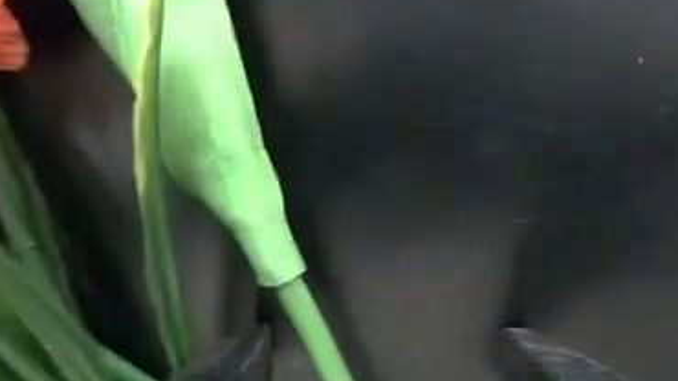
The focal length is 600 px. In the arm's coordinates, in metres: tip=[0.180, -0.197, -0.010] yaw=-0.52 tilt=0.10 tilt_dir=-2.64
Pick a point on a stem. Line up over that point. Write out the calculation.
Stem: at (294, 293)
Where the gripper would land: (395, 348)
Gap right in the picture ≈ -0.018 m
Gap up in the picture ≈ 0.012 m
Picture right, in the arm's axes = (cos(yaw), sin(yaw)) = (cos(-0.52), sin(-0.52)) = (0.868, -0.497)
Picture up, in the arm's axes = (-sin(yaw), cos(yaw)) = (0.497, 0.868)
Move = gap right × picture right + gap up × picture up = -0.018 × (0.868, -0.497) + 0.012 × (0.497, 0.868) = (-0.010, 0.019) m
Target = tip + move = (0.180, -0.197) + (-0.010, 0.019) = (0.170, -0.178) m
Distance to move = √((-0.010)² + 0.019²) = 0.021 m
Already lined up (within 0.02 m)? 0.021 ≥ 0.02, so no
